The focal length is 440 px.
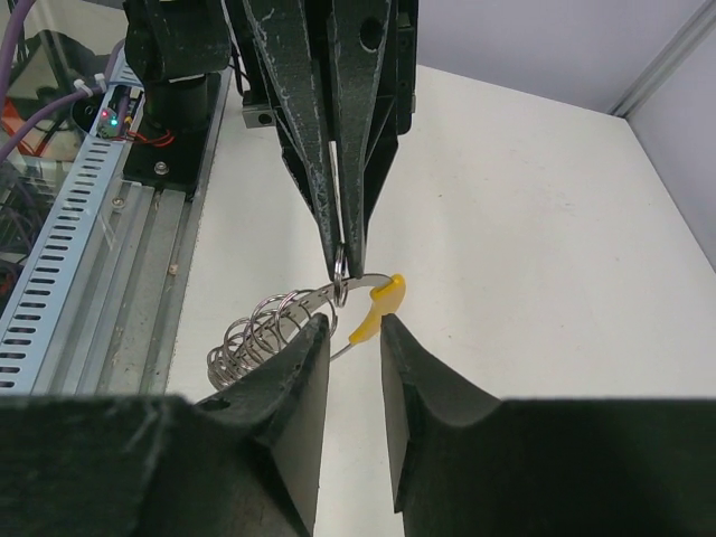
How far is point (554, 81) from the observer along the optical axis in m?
0.796

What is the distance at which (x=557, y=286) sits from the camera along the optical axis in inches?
20.25

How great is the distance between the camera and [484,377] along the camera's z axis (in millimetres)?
419

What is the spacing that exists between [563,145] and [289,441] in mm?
745

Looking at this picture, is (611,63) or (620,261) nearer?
(620,261)

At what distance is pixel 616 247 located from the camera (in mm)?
586

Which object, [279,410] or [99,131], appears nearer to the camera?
[279,410]

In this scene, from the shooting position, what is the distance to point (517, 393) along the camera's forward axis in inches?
16.52

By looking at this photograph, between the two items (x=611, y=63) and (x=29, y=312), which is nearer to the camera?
(x=29, y=312)

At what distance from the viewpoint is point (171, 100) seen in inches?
17.02

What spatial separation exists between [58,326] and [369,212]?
0.302m

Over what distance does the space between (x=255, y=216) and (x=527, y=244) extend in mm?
329

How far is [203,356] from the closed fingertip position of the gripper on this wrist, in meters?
0.249

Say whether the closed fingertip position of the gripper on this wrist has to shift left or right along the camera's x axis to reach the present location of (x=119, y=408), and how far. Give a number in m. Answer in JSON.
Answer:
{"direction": "left", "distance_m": 0.017}

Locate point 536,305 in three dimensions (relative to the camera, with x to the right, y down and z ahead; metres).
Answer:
(0.199, 0.039, 0.488)

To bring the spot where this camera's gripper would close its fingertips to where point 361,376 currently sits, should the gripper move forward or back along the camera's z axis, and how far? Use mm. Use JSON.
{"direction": "forward", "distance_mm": 236}

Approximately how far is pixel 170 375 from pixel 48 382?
84mm

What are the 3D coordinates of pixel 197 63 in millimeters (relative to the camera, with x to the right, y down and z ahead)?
(-147, -189, 392)

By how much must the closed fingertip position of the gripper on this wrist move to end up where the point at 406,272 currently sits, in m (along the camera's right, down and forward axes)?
(0.051, -0.017, 0.314)

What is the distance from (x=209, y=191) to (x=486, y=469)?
1.484 ft

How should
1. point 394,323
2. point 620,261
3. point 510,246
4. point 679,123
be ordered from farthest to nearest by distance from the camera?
point 679,123
point 620,261
point 510,246
point 394,323

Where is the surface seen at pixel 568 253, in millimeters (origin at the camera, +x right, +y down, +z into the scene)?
(267, -23, 553)

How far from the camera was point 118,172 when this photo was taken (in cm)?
43.3

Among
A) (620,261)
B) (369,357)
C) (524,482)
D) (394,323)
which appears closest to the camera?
(524,482)

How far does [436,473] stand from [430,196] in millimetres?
502

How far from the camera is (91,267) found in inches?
14.71

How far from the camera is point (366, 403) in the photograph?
0.373 m
